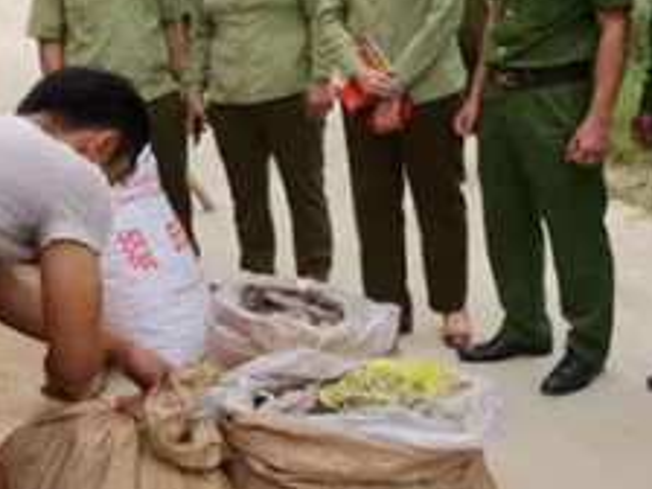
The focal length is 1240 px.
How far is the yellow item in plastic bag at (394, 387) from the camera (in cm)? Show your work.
Opposite edges: (317, 390), (454, 381)
Actual span ≈ 27.0 cm
Span in the image = √((454 - 317)² + (390 - 381)²) = 137 px
Distance from the camera = focal length · actual span / span in the image = 1240 · 27.0 / 137 = 244.4 cm
